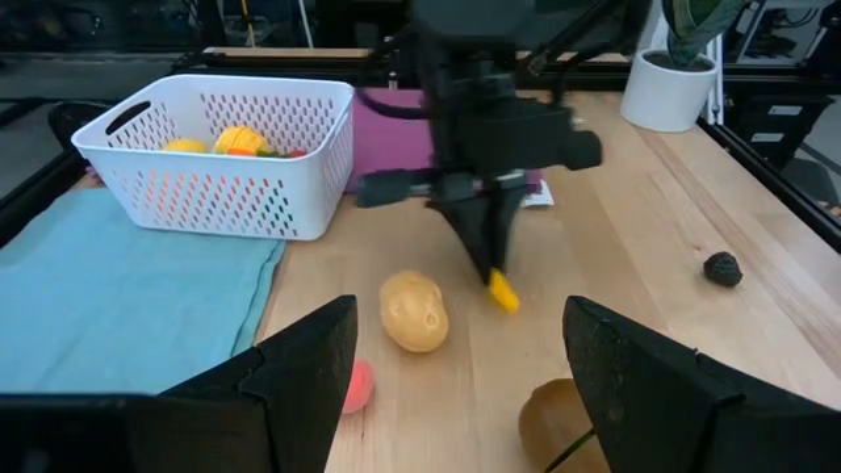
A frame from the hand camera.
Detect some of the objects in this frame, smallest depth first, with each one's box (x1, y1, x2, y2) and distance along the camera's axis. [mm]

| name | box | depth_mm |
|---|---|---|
| brown round fruit | [519, 378, 610, 473] | 209 |
| yellow toy fruit | [380, 271, 448, 353] | 266 |
| teal cloth | [0, 189, 285, 393] | 303 |
| white plastic basket | [72, 75, 353, 240] | 319 |
| black berry | [703, 252, 742, 288] | 323 |
| green potted plant | [622, 0, 749, 131] | 501 |
| white plant pot | [620, 49, 719, 133] | 511 |

